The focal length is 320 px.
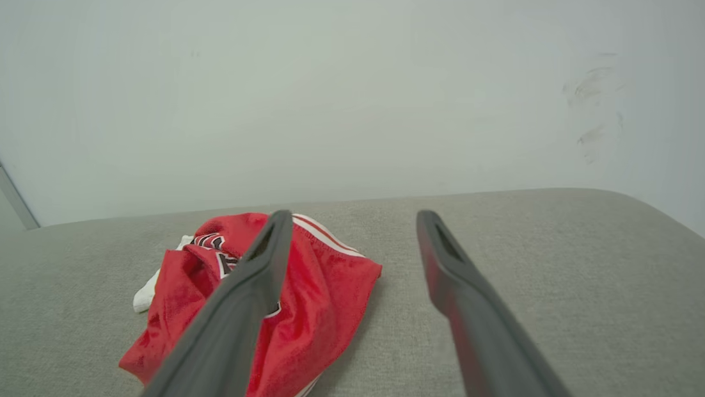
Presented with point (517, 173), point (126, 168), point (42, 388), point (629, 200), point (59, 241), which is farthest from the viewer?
point (126, 168)

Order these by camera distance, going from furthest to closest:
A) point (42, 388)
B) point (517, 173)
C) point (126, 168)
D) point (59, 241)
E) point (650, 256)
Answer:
point (126, 168), point (517, 173), point (59, 241), point (650, 256), point (42, 388)

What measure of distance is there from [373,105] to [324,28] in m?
0.165

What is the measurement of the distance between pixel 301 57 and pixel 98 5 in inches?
16.45

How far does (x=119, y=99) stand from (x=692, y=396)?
93.9cm

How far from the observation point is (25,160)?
766mm

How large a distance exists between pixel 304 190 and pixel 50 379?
0.518 m

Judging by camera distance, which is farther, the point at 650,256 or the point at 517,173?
the point at 517,173

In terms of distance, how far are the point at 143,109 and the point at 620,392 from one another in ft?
2.804

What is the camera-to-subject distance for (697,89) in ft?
1.764

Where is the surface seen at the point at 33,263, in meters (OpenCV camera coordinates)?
(-0.456, 0.093, 0.423)

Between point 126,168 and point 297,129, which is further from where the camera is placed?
point 126,168

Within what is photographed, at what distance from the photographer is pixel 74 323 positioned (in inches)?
11.63

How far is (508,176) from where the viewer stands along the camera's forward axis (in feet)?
2.113

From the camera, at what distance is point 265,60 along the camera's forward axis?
1.975 ft

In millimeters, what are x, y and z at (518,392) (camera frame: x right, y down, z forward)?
(30, 35, 54)

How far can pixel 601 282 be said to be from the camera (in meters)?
0.277

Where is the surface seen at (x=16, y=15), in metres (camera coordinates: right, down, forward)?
(-0.706, -0.385, 0.609)

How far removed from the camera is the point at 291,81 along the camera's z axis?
2.011 feet

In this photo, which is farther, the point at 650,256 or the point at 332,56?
the point at 332,56

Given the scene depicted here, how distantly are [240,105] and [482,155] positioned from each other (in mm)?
504

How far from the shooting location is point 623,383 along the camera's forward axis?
197 mm

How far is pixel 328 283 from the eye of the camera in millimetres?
250
